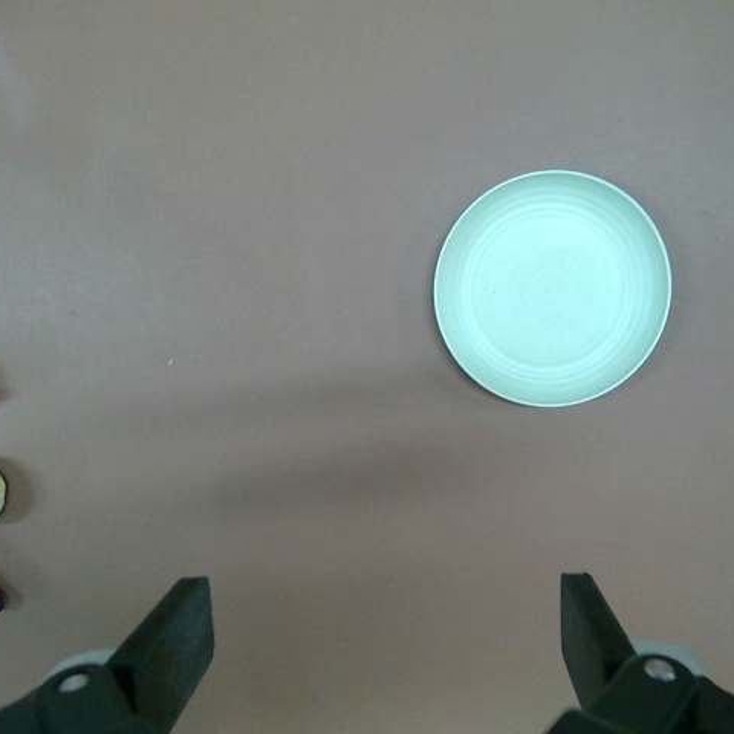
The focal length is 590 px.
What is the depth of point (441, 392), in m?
0.612
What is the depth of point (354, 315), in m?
0.609
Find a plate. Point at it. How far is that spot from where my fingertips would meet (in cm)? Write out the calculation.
Where the fingertips would meet: at (386, 584), depth ≈ 16.4 cm
Plate: at (552, 271), depth ≈ 58.2 cm
Ahead = object depth - fingertip depth = 58.2 - 16.4 = 41.8 cm
Right of the fingertips ≈ 13.6 cm
Down from the fingertips ≈ -15.6 cm
Total distance = √(ahead² + right² + down²) = √(41.8² + 13.6² + (-15.6)²) = 46.6 cm
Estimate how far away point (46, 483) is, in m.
0.659
